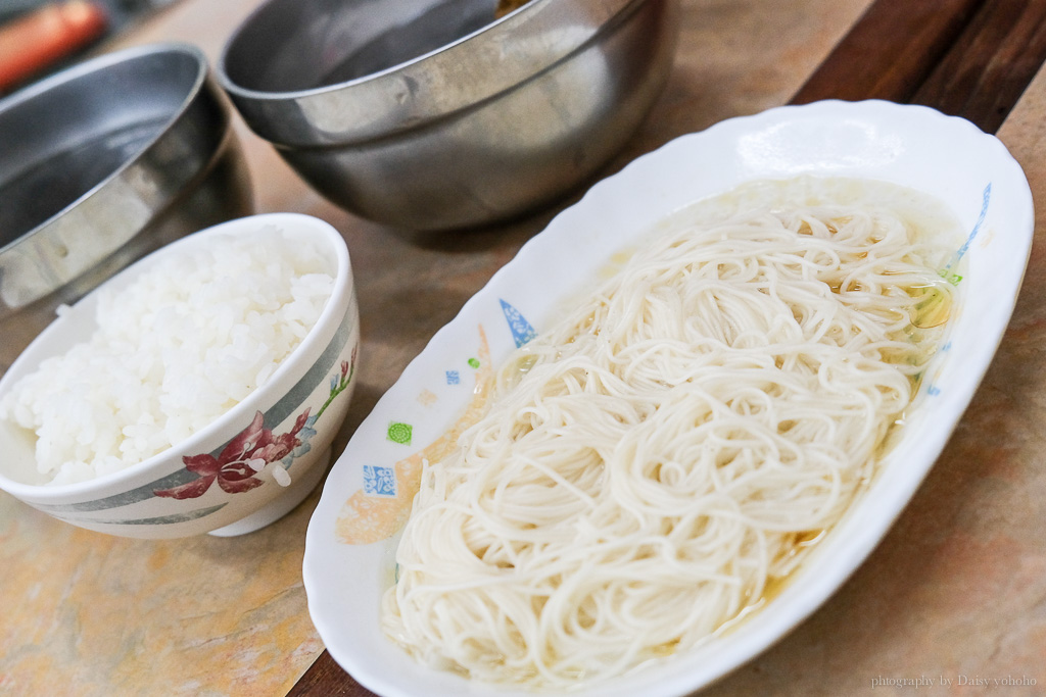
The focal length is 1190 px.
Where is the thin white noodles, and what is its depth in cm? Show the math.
Position in the image: (666, 449)
Edges: (420, 658), (913, 241)
Size in pixels = √((913 − 420)² + (658 − 241)²) = 646 px
Physical size ≈ 16.5 cm
Distance from the camera = focal length × physical size ÷ size in pixels = 1190 × 16.5 ÷ 646 = 30.4 cm
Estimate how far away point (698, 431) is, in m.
0.299
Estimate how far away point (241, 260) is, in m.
0.359
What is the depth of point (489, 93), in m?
0.374
